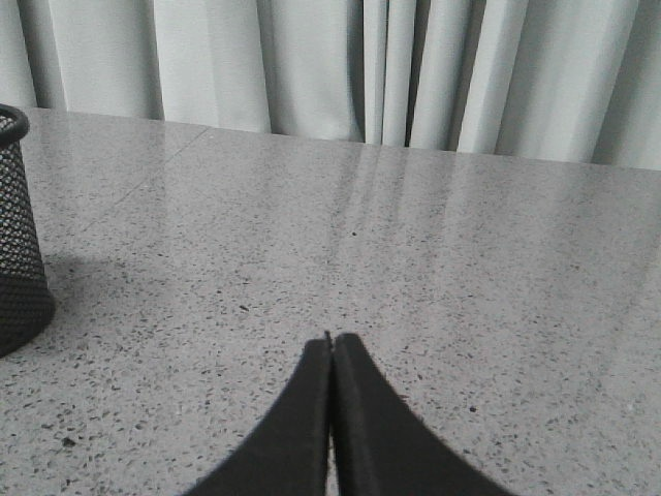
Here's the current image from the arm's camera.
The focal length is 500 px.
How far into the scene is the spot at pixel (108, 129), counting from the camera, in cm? The camera is 54.9 centimeters from the spot at pixel (108, 129).
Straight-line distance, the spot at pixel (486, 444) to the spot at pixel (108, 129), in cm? ~50.1 centimeters
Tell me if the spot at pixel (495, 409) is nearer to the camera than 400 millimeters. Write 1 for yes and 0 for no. 1
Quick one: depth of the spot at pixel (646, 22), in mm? That's 554 millimeters.
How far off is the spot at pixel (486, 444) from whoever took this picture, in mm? It's 205 millimeters away.
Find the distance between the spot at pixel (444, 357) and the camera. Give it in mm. Looks like 252 millimeters.
